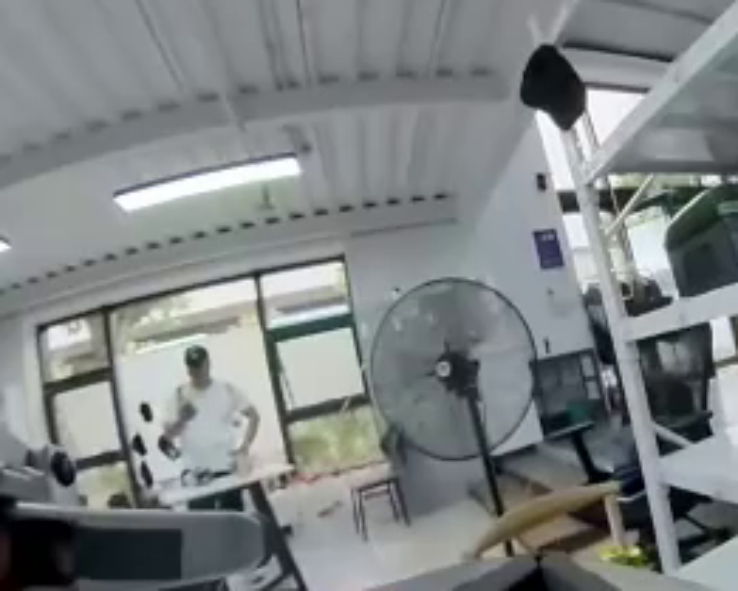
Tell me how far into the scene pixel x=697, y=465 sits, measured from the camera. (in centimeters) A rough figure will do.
68 centimeters.
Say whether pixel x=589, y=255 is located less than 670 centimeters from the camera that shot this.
Yes.
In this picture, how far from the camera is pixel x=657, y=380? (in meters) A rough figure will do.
1.41 meters.
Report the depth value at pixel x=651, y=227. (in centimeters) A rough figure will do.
458 centimeters.
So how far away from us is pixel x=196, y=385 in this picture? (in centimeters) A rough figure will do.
298 centimeters.
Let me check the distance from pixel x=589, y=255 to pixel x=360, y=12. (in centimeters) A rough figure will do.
351 centimeters.
